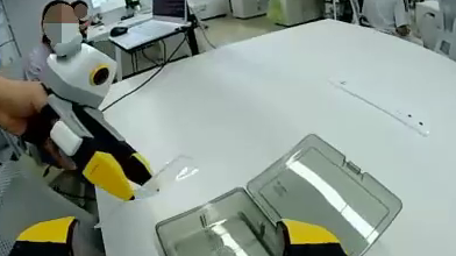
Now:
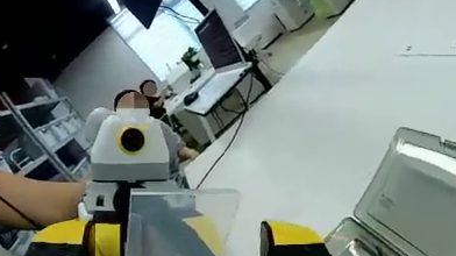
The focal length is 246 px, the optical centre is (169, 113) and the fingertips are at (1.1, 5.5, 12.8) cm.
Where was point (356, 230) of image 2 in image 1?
[244, 203]
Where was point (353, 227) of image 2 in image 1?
[242, 199]
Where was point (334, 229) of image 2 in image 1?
[223, 195]
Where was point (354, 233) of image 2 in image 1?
[241, 205]
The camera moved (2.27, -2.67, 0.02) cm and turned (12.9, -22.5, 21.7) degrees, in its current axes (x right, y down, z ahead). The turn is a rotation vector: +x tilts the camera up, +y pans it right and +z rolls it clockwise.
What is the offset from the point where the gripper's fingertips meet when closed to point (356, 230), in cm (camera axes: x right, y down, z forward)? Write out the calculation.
In image 1: (244, 203)
Lens distortion: too large to triangulate
Depth: about 19.4 cm
Right of the camera: about 21.1 cm
Down from the camera: about 13.2 cm
From the fingertips = (right, down, depth) - fingertips = (21.1, 13.2, 19.4) - (1.1, 5.5, 12.8) = (20.0, 7.7, 6.6) cm
Between the fingers? no
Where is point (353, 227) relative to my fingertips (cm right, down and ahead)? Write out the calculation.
In image 1: (242, 199)
Lens distortion: too large to triangulate
Depth: about 19.6 cm
Right of the camera: about 20.5 cm
Down from the camera: about 12.7 cm
From the fingertips = (right, down, depth) - fingertips = (20.5, 12.7, 19.6) - (1.1, 5.5, 12.8) = (19.4, 7.2, 6.8) cm
Between the fingers? no
